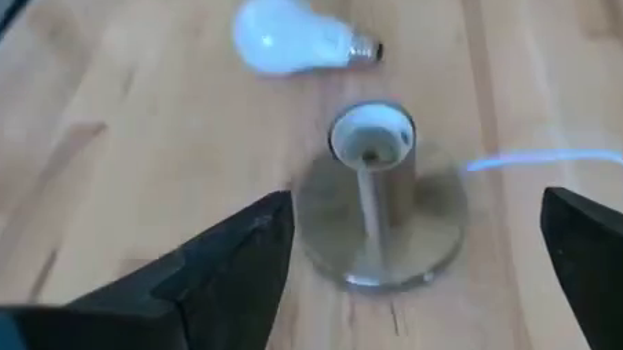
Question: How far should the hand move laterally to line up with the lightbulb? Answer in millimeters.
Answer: Left by 71 millimetres

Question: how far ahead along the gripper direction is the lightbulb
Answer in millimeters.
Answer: Around 222 millimetres

